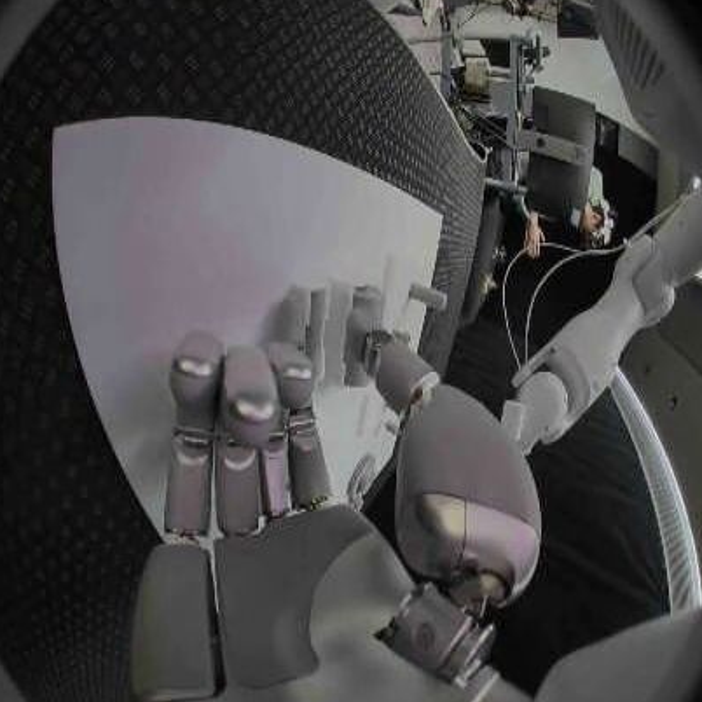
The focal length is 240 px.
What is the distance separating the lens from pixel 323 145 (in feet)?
0.410

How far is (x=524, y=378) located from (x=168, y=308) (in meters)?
0.443

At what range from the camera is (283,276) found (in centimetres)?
12.9

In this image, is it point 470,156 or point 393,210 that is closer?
point 393,210

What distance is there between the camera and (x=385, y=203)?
189 millimetres

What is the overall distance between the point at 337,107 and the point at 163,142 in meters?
0.109

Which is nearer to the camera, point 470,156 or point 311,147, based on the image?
point 311,147

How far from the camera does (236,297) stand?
109 mm

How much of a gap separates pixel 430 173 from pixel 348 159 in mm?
165

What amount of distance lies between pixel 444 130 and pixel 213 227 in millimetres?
319

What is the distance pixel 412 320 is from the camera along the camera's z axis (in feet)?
1.048

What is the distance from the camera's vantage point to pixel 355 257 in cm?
17.6

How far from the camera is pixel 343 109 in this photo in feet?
0.414

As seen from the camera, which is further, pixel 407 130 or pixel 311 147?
pixel 407 130

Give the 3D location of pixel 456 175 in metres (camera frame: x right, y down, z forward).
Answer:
(0.178, -0.234, 0.333)

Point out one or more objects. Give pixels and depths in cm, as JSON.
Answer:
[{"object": "board", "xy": [184, 234], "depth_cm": 7.9}]

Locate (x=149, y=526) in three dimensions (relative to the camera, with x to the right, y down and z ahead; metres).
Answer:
(-0.120, 0.083, 0.090)

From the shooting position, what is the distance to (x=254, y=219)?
10.4 cm
